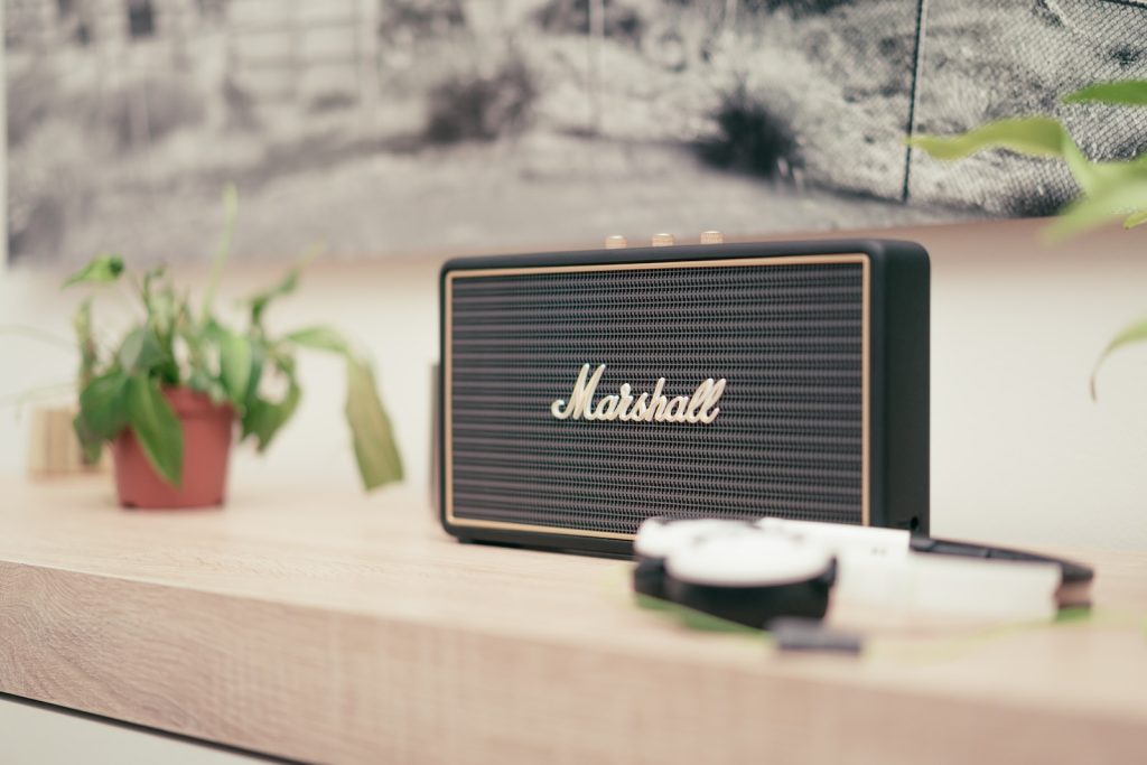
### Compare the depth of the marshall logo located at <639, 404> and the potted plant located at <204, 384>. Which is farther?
potted plant

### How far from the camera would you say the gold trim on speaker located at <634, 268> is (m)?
0.802

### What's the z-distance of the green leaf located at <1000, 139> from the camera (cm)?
66.3

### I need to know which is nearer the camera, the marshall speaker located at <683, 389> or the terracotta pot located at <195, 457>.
marshall speaker

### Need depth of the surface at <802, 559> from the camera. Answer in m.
0.645

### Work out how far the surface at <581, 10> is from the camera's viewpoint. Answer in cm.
103.4

